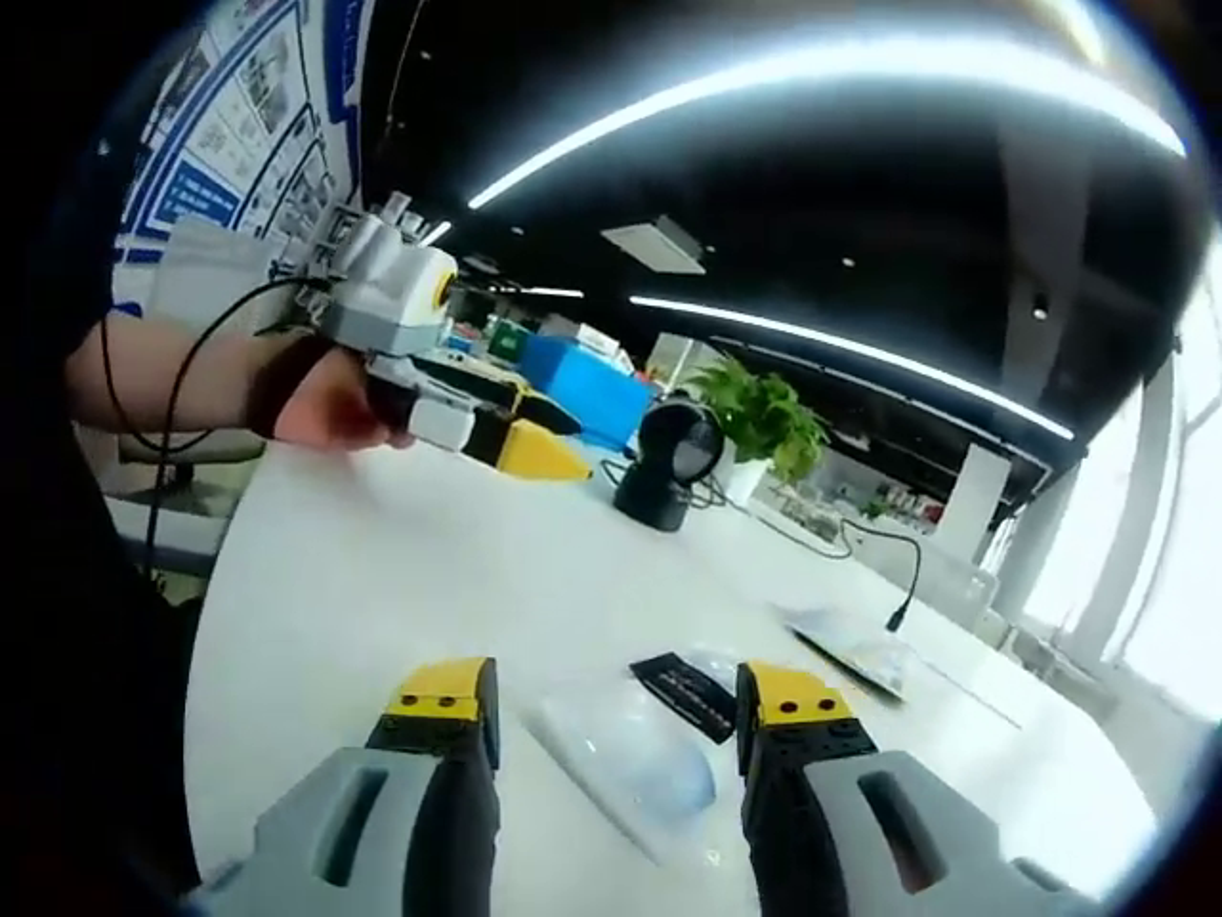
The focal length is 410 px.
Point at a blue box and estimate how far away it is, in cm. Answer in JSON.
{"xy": [608, 400], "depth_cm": 73.7}
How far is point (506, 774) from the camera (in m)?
0.092
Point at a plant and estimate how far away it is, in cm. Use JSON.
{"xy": [770, 425], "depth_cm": 84.0}
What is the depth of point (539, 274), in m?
5.488
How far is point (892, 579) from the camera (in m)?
0.932
